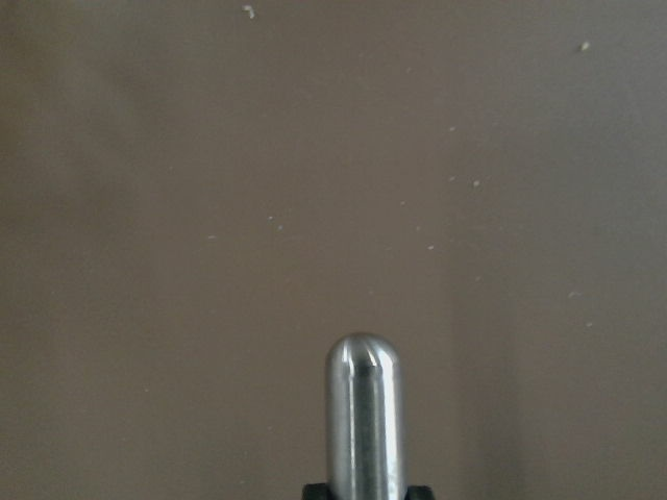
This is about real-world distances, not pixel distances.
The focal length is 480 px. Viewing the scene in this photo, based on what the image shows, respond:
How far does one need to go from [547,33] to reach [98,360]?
0.990ft

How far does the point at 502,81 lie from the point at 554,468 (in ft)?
0.684

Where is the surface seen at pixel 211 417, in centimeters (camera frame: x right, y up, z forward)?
(-6.4, -8.5, 25.1)

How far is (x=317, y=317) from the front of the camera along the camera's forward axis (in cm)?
25.6

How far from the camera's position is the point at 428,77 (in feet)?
0.875

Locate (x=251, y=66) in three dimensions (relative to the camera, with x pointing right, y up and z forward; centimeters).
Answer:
(-4.5, 10.3, 26.6)

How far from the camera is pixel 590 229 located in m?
0.262

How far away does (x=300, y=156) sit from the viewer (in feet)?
0.861

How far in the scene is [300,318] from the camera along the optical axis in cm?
25.5

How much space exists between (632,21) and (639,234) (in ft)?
0.397

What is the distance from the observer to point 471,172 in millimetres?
263

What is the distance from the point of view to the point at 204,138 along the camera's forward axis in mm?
263

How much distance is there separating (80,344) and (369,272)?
15.6 cm

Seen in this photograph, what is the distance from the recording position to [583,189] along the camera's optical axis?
10.36 inches

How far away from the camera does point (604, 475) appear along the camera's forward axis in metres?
0.252

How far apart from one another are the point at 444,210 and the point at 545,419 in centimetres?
12.1

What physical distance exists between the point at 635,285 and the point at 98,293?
0.286 metres

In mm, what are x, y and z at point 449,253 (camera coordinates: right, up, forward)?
(62, 0, 259)
